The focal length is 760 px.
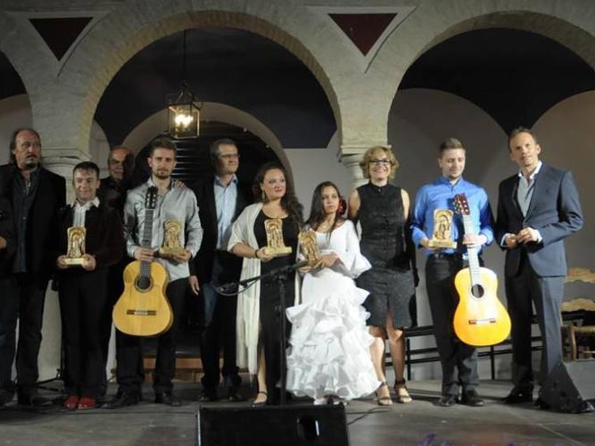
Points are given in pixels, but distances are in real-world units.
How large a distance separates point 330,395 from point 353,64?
10.3ft

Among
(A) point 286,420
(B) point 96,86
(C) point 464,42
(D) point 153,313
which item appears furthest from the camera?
(C) point 464,42

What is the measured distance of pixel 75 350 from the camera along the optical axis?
4840 mm

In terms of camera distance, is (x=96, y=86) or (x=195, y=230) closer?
(x=195, y=230)

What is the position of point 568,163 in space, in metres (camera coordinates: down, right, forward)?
(-0.70, 3.19, 9.10)

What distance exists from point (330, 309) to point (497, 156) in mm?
5197

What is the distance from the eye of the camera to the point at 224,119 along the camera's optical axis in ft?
32.5

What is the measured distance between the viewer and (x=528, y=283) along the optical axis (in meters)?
5.04

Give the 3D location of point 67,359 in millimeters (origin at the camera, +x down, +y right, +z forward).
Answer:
(879, -1486, 4846)

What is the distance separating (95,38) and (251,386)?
10.7 ft

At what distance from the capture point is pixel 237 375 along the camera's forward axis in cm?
529

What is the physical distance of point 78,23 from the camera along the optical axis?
259 inches

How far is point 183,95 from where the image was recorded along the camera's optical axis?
24.5 feet

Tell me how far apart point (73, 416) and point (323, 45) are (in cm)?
378

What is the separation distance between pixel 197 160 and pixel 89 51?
678cm

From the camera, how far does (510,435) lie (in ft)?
12.7

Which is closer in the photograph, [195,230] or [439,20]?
[195,230]

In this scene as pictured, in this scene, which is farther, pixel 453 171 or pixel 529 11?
pixel 529 11

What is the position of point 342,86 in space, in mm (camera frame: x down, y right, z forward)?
(-1180, 383, 6566)

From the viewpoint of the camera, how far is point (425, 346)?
29.6ft

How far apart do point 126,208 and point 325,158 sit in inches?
175

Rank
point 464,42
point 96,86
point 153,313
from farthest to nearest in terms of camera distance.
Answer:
point 464,42
point 96,86
point 153,313

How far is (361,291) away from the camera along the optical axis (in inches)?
189
